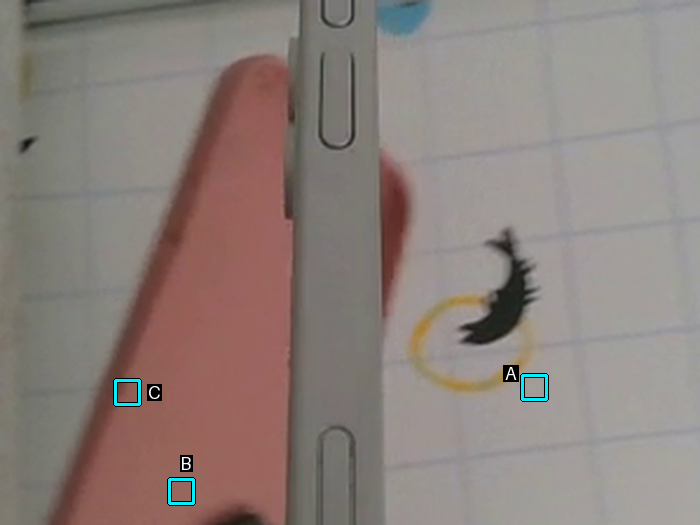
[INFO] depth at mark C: 7.6 inches
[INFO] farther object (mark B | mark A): mark A
